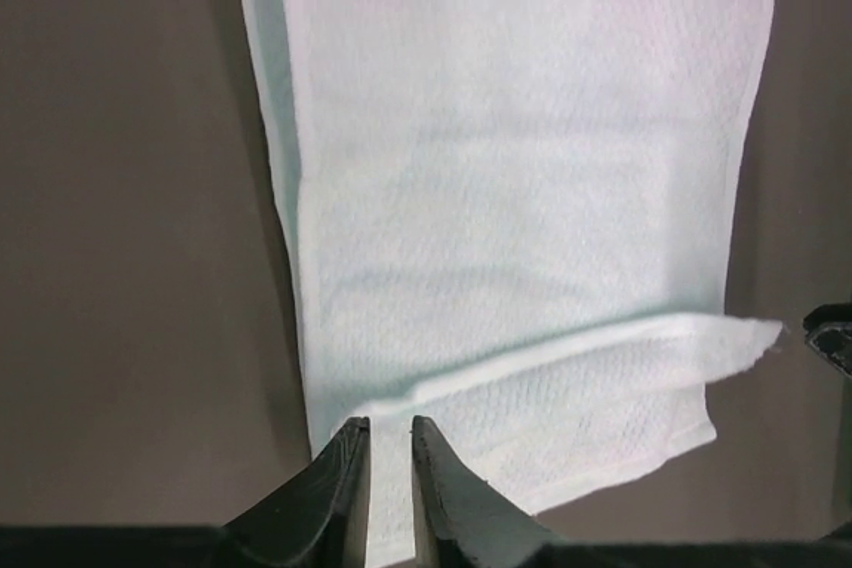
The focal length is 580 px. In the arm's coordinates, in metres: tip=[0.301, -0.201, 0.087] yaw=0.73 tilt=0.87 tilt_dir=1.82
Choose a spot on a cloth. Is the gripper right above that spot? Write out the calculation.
Cloth: at (514, 186)
Where the gripper would land: (297, 388)
Error right in the picture ≈ 0.092 m
Error up in the picture ≈ 0.077 m
Picture right, in the arm's axes = (cos(yaw), sin(yaw)) = (cos(0.73), sin(0.73)) = (0.745, 0.667)
Picture up, in the arm's axes = (-sin(yaw), cos(yaw)) = (-0.667, 0.745)
Move = error right * picture right + error up * picture up = 0.092 * (0.745, 0.667) + 0.077 * (-0.667, 0.745) = (0.017, 0.119) m
Target = tip + move = (0.301, -0.201) + (0.017, 0.119) = (0.318, -0.082) m
Distance to move = sqrt(0.017^2 + 0.119^2) = 0.120 m
Lined up (within 0.02 m)? 0.120 >= 0.02, so no
